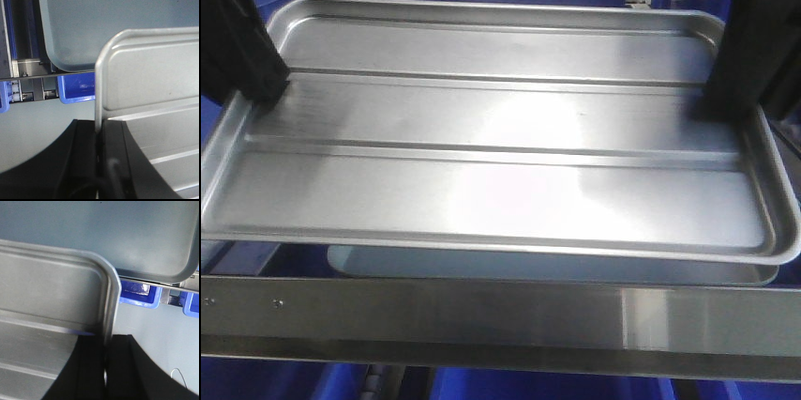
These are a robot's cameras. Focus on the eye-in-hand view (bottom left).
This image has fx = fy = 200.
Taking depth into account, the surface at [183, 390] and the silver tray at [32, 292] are 9.9cm apart.
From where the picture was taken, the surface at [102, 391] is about 7.3cm away.
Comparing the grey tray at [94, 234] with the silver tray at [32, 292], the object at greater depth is the grey tray.
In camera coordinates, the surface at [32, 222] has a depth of 28.6cm.
